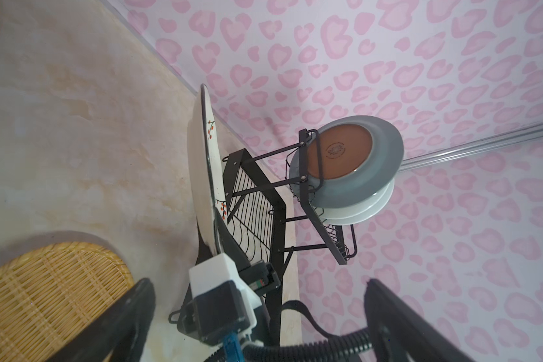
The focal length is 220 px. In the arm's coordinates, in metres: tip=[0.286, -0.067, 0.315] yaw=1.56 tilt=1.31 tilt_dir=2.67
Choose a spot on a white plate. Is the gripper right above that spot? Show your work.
White plate: pixel (373, 210)
Where the gripper would land: (5, 310)
Error right in the image ≈ 0.349 m
Error up in the image ≈ 0.147 m
Image right, in the arm's axes = (cos(yaw), sin(yaw)) = (cos(1.56), sin(1.56)) = (0.011, 1.000)
Image up, in the arm's axes = (-sin(yaw), cos(yaw)) = (-1.000, 0.011)
Move = error right * image right + error up * image up = 0.349 * (0.011, 1.000) + 0.147 * (-1.000, 0.011) = (-0.143, 0.351) m
Target = tip + move = (0.286, -0.067) + (-0.143, 0.351) = (0.143, 0.284) m
Length of the move = sqrt((-0.143)^2 + 0.351^2) = 0.379 m
Lined up (within 0.02 m)? 0.379 >= 0.02, so no
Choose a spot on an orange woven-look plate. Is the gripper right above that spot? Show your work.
Orange woven-look plate: pixel (38, 300)
Where the gripper would land: (5, 310)
Error right in the image ≈ 0.024 m
Error up in the image ≈ 0.009 m
Image right, in the arm's axes = (cos(yaw), sin(yaw)) = (cos(1.56), sin(1.56)) = (0.011, 1.000)
Image up, in the arm's axes = (-sin(yaw), cos(yaw)) = (-1.000, 0.011)
Move = error right * image right + error up * image up = 0.024 * (0.011, 1.000) + 0.009 * (-1.000, 0.011) = (-0.009, 0.024) m
Target = tip + move = (0.286, -0.067) + (-0.009, 0.024) = (0.277, -0.043) m
Length of the move = sqrt((-0.009)^2 + 0.024^2) = 0.026 m
Lined up (within 0.02 m)? 0.026 >= 0.02, so no
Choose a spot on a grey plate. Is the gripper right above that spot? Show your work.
Grey plate: pixel (349, 189)
Where the gripper would land: (5, 310)
Error right in the image ≈ 0.275 m
Error up in the image ≈ 0.161 m
Image right, in the arm's axes = (cos(yaw), sin(yaw)) = (cos(1.56), sin(1.56)) = (0.011, 1.000)
Image up, in the arm's axes = (-sin(yaw), cos(yaw)) = (-1.000, 0.011)
Move = error right * image right + error up * image up = 0.275 * (0.011, 1.000) + 0.161 * (-1.000, 0.011) = (-0.158, 0.277) m
Target = tip + move = (0.286, -0.067) + (-0.158, 0.277) = (0.128, 0.210) m
Length of the move = sqrt((-0.158)^2 + 0.277^2) = 0.319 m
Lined up (within 0.02 m)? 0.319 >= 0.02, so no
